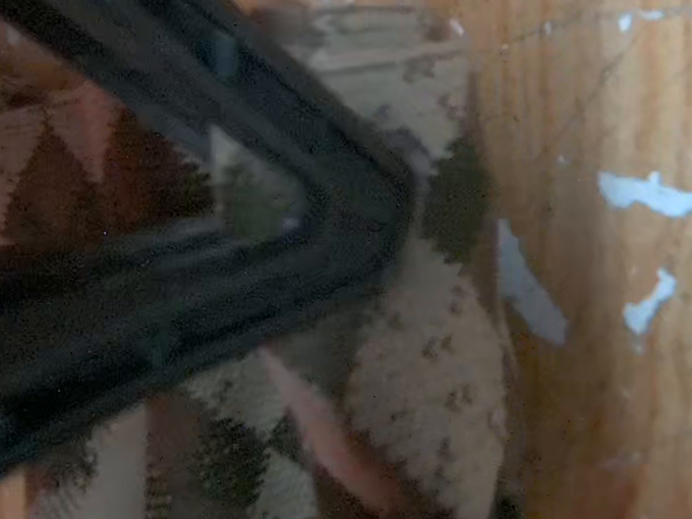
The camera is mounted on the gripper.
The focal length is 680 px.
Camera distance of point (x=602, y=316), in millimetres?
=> 104 millimetres
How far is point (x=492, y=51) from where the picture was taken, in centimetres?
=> 10 centimetres
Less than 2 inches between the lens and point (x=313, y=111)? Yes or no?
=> No
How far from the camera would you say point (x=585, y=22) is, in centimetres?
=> 9 centimetres
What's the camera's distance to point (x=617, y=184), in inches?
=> 4 inches
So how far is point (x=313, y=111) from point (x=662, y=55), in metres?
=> 0.05 metres
